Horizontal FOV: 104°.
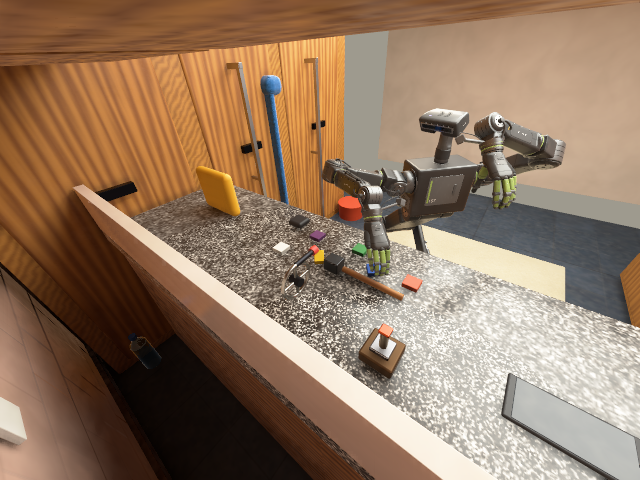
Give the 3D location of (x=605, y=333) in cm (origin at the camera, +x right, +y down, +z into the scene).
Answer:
(75.8, 24.8, 66.4)

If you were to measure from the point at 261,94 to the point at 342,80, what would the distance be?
1018 mm

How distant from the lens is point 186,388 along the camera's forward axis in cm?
149.6

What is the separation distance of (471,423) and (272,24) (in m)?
0.725

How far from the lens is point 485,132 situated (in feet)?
2.568

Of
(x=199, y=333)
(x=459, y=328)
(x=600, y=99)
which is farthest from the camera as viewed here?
(x=600, y=99)

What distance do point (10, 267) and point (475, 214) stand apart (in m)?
3.646

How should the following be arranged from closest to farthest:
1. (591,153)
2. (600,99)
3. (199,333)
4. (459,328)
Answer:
(459,328), (199,333), (600,99), (591,153)

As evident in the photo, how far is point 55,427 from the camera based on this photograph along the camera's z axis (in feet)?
2.245

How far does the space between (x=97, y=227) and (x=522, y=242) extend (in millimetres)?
3316

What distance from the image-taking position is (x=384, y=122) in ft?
13.845

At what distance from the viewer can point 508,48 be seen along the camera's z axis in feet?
9.591

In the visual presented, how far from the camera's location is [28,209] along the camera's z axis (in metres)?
1.034

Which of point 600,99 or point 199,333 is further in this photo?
point 600,99

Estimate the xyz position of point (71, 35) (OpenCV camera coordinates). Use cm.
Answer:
(-17.8, -14.6, 17.9)

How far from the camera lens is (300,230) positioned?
1135mm

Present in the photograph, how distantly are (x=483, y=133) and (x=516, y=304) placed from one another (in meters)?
0.537

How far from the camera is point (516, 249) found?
237.0cm

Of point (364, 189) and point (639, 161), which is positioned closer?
point (364, 189)

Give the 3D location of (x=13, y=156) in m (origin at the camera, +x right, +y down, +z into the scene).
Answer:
(-1.174, -0.320, 0.958)

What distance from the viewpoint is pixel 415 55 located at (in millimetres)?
3502

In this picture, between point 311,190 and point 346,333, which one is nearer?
point 346,333

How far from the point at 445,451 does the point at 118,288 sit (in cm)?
168.5
